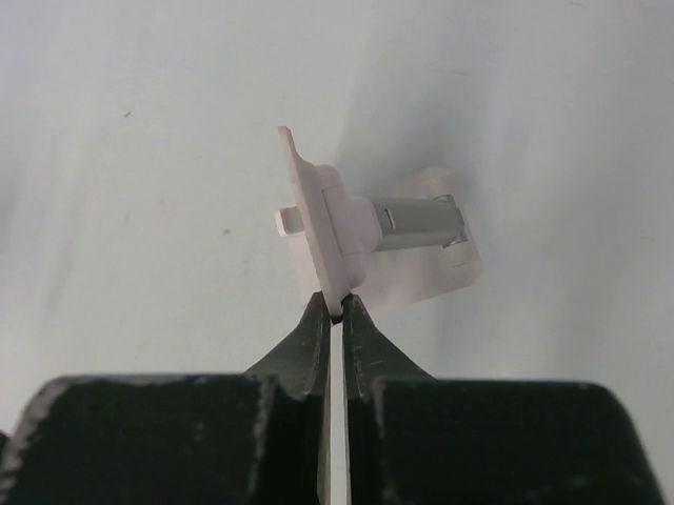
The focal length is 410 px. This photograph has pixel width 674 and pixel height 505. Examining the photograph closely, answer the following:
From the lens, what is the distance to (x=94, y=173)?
37.3cm

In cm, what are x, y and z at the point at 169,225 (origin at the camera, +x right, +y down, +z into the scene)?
(-14.4, -2.5, 34.2)

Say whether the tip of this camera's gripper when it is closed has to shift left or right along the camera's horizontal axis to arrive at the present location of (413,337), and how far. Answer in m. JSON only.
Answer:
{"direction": "right", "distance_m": 0.048}

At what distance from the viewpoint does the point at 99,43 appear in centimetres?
37.8

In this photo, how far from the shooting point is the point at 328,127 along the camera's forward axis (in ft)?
0.978

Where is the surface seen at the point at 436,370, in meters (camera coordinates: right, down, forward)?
(0.061, 0.074, 0.264)

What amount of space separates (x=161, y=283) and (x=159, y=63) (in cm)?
19.1

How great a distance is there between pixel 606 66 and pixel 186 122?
0.302 m

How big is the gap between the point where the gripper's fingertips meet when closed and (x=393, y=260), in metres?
0.094

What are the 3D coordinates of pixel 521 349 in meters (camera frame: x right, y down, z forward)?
(0.109, 0.057, 0.248)

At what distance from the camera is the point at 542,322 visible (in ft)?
0.804

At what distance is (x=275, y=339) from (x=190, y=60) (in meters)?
0.242

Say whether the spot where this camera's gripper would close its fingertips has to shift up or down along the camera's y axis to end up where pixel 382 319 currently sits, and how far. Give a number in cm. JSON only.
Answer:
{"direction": "down", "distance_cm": 2.6}

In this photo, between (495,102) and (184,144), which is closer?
(495,102)

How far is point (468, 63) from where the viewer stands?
267 mm

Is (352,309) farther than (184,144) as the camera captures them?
No

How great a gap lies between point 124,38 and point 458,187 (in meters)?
0.329

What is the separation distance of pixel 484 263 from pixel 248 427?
0.245m

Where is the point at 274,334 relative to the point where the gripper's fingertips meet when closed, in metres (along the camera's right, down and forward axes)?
(-0.049, 0.041, 0.155)

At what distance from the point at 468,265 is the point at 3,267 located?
44.5cm

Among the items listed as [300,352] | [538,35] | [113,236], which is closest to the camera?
[300,352]

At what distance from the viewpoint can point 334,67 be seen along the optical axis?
11.76 inches

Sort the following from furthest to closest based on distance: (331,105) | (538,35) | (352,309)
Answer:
(331,105), (538,35), (352,309)

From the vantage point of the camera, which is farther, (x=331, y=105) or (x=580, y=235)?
(x=331, y=105)

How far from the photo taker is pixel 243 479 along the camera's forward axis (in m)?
0.030

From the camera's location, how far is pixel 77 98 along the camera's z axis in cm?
38.4

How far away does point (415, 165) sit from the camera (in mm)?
275
